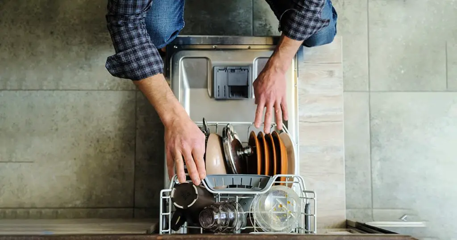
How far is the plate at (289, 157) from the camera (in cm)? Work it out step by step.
Endpoints: (282, 131), (291, 186)
True size ≈ 15.5 cm
Size in pixels = sqrt((291 - 282)^2 + (186 - 131)^2) = 56 px
Focal length ≈ 410 px
Depth = focal length * true size / size in pixels = 410 * 15.5 / 56 = 113.5 cm
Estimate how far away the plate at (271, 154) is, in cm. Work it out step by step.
Endpoints: (269, 133), (274, 175)
True size ≈ 11.2 cm
Size in pixels = sqrt((274 - 269)^2 + (175 - 133)^2) = 42 px
Depth = focal length * true size / size in pixels = 410 * 11.2 / 42 = 109.3 cm
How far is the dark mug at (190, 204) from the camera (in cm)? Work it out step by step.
Endpoints: (175, 184), (202, 209)
True size ≈ 8.4 cm
Size in pixels = sqrt((202 - 175)^2 + (209 - 184)^2) = 37 px
Depth = focal length * true size / size in pixels = 410 * 8.4 / 37 = 93.1 cm
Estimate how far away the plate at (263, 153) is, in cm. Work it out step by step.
Endpoints: (261, 131), (266, 175)
True size ≈ 12.0 cm
Size in pixels = sqrt((266 - 261)^2 + (175 - 131)^2) = 44 px
Depth = focal length * true size / size in pixels = 410 * 12.0 / 44 = 111.8 cm
